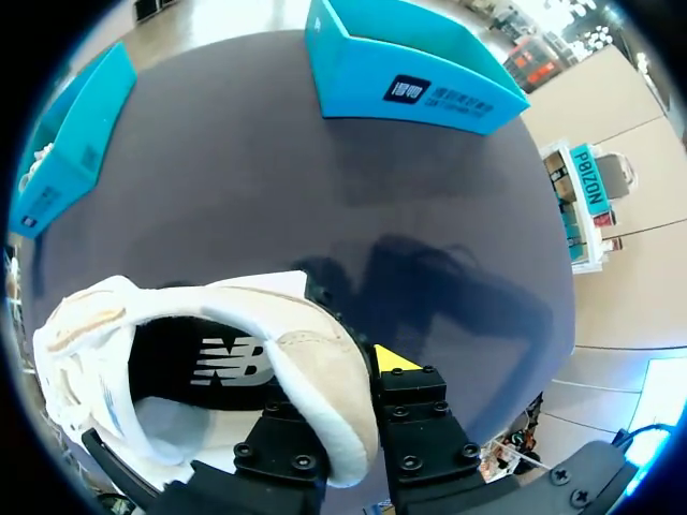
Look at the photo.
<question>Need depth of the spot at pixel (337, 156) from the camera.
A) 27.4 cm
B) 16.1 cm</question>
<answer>A</answer>
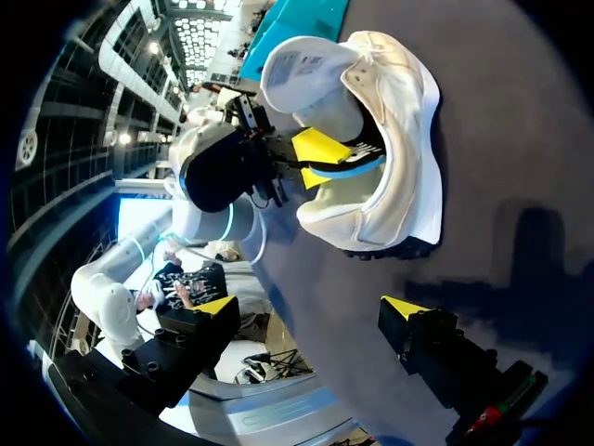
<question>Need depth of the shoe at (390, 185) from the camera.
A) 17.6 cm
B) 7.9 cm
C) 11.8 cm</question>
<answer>C</answer>
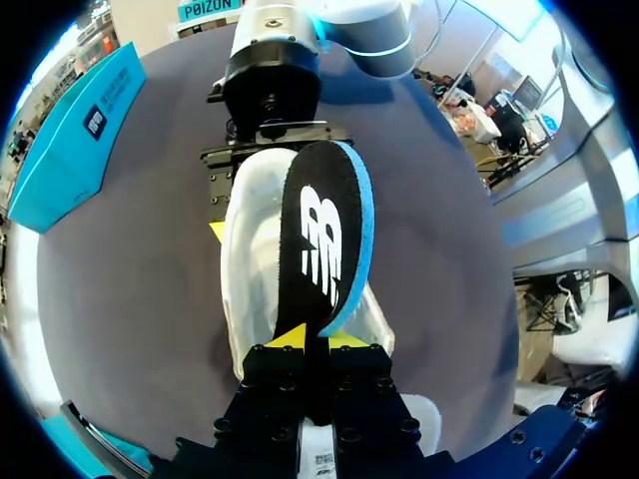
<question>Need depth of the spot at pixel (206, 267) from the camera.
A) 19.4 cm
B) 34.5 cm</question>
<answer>A</answer>
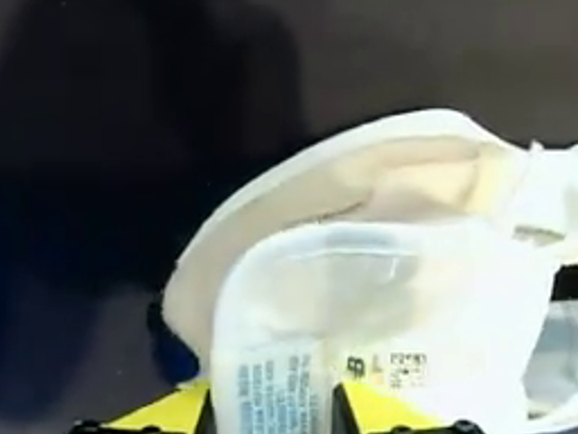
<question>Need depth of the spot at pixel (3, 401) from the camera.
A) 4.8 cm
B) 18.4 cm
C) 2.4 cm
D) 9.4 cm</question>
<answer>B</answer>
